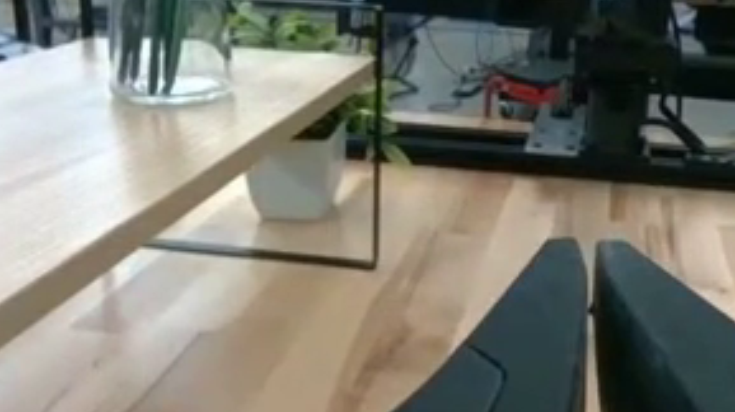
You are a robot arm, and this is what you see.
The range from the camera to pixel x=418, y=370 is 501 millimetres.
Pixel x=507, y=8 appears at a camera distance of 585 millimetres.
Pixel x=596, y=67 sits 742 millimetres from the camera.
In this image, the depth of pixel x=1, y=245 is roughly 308 millimetres.
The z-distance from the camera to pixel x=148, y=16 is 501 millimetres.
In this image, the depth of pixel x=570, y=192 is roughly 794 millimetres.
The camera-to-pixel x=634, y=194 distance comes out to 787 millimetres.
